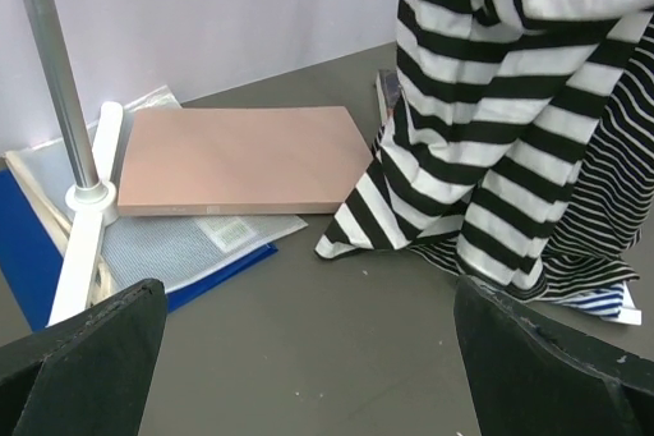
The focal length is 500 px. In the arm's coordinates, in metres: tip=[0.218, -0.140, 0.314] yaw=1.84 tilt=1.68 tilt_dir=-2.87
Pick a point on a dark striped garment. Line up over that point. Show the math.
Dark striped garment: pixel (523, 22)
Going straight down, the gripper lands: below the picture
Gap right in the picture ≈ 0.144 m
Gap up in the picture ≈ 0.245 m
Picture right, in the arm's axes = (cos(yaw), sin(yaw)) = (cos(1.84), sin(1.84)) = (-0.266, 0.964)
Picture up, in the arm's axes = (-sin(yaw), cos(yaw)) = (-0.964, -0.266)
Move = gap right · picture right + gap up · picture up = 0.144 · (-0.266, 0.964) + 0.245 · (-0.964, -0.266) = (-0.274, 0.074) m
Target = tip + move = (0.218, -0.140) + (-0.274, 0.074) = (-0.056, -0.066) m
Length of the move = √((-0.274)² + 0.074²) = 0.284 m
Lined up before moving (within 0.02 m)? 0.284 ≥ 0.02, so no
